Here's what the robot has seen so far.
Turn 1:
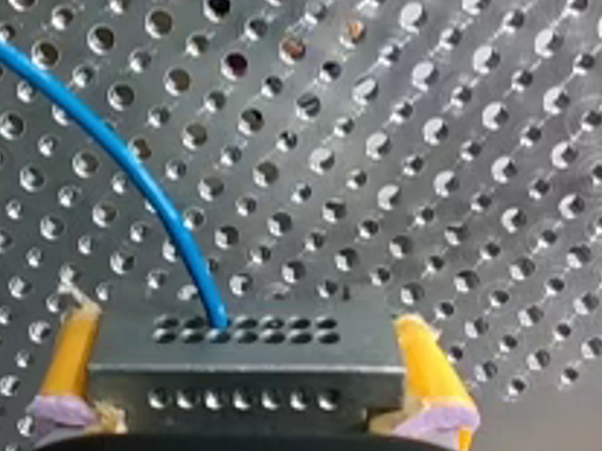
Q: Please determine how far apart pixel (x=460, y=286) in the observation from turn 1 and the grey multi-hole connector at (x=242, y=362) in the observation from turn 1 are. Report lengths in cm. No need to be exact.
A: around 23 centimetres
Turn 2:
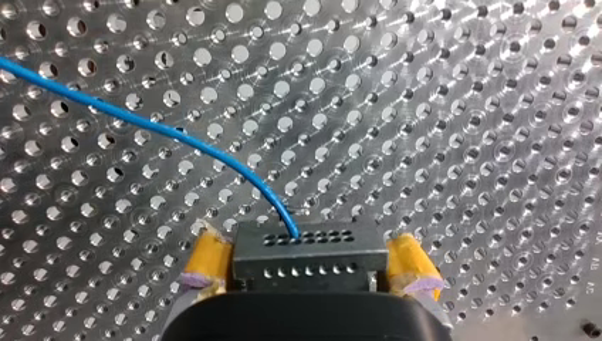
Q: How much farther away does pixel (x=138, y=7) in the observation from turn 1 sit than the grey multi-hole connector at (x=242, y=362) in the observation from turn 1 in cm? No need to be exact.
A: around 17 centimetres
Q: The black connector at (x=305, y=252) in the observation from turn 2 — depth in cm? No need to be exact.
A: around 12 centimetres
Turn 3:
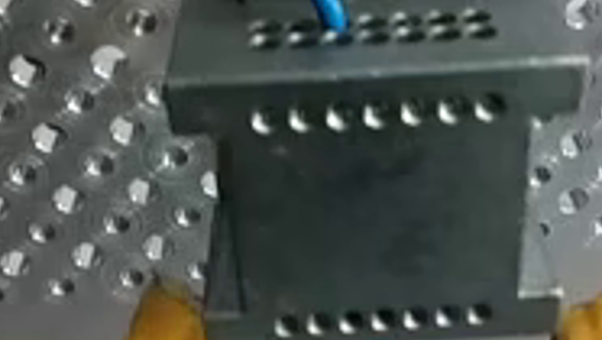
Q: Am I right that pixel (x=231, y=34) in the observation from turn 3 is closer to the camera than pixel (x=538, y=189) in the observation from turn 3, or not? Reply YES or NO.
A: YES
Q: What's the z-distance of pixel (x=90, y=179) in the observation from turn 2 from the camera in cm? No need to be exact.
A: around 25 centimetres
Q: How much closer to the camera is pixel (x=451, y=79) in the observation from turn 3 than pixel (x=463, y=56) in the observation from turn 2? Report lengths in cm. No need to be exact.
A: 14 centimetres
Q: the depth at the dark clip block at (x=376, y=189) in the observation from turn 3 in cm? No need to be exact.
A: around 10 centimetres
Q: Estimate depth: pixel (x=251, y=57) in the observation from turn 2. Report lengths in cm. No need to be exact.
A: around 23 centimetres
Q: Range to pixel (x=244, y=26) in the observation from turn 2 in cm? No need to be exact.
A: around 22 centimetres
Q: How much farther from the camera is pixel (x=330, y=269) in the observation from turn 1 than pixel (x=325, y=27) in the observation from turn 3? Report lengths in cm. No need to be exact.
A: 22 centimetres
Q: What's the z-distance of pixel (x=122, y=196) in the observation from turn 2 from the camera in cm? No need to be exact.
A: around 25 centimetres
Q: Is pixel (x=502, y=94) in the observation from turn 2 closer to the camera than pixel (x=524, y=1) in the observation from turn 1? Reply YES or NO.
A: YES
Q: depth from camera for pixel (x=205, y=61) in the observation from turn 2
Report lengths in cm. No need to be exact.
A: around 23 centimetres
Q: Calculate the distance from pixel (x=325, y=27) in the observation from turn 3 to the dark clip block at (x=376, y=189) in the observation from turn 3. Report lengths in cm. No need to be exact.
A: around 2 centimetres
